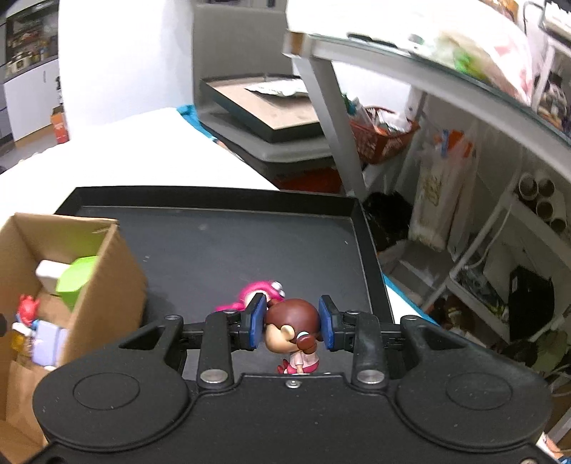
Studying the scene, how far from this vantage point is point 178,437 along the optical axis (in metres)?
0.036

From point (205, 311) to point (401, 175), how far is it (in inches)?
28.05

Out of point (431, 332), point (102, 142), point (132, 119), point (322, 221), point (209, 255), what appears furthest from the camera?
point (132, 119)

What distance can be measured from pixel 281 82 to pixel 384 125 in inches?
13.98

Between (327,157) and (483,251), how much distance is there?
438 millimetres

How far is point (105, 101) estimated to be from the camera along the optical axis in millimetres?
1100

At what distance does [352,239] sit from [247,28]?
84.4 centimetres

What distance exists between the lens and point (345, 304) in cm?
25.8

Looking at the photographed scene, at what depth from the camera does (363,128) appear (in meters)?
0.491

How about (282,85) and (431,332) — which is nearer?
(431,332)

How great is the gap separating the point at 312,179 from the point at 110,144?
1.693 ft

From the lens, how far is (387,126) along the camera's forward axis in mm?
613

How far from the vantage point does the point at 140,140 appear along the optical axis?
48.2 centimetres

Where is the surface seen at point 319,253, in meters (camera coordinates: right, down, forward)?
(0.029, 0.019, 0.301)

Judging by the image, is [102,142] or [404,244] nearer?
[102,142]

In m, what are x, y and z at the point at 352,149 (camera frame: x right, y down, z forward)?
(0.118, -0.173, 0.505)

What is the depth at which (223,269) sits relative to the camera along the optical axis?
0.271 meters

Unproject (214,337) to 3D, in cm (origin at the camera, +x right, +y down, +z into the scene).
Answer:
(-2.5, 3.2, 7.7)

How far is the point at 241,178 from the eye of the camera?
0.395 metres

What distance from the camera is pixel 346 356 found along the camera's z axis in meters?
0.218

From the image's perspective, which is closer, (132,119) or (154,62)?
(132,119)

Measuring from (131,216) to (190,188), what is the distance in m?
0.093

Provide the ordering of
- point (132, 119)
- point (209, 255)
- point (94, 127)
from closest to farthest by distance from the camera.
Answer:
point (209, 255), point (132, 119), point (94, 127)
